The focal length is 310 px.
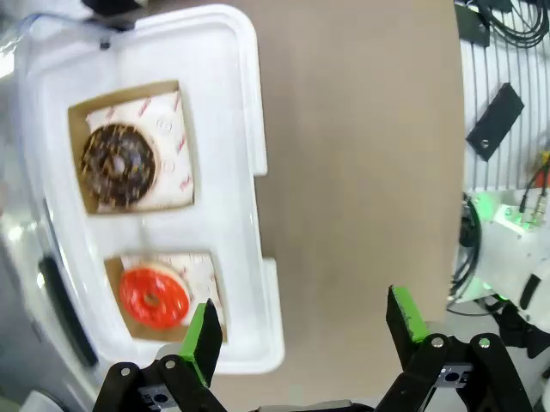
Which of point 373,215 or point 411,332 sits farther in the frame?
point 373,215

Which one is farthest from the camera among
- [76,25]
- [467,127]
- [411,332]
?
[467,127]

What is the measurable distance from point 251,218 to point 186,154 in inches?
3.99

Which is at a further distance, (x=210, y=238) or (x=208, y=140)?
(x=210, y=238)

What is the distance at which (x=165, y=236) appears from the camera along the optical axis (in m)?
0.36

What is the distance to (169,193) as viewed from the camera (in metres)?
0.34

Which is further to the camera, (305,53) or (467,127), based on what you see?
(467,127)

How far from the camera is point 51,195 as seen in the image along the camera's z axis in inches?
13.34

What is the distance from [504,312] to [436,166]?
122.5cm

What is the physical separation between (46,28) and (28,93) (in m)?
0.09

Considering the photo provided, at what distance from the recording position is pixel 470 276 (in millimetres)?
501

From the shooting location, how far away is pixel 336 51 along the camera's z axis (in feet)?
0.99

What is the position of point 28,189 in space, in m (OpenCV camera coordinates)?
(-0.334, -0.028, 0.330)

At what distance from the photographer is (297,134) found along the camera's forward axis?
1.084 feet

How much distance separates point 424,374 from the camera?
0.245ft

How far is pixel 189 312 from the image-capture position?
383 millimetres

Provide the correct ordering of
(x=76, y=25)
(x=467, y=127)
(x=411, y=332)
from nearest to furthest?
(x=411, y=332)
(x=76, y=25)
(x=467, y=127)

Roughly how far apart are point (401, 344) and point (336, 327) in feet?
1.06

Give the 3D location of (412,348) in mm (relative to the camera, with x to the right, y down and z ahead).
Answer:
(49, 50, 97)

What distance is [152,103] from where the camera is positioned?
31.4 cm

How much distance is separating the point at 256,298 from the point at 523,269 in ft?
1.38

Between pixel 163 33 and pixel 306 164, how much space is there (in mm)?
215

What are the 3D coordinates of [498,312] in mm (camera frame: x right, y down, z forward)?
(1049, 477, 1130)
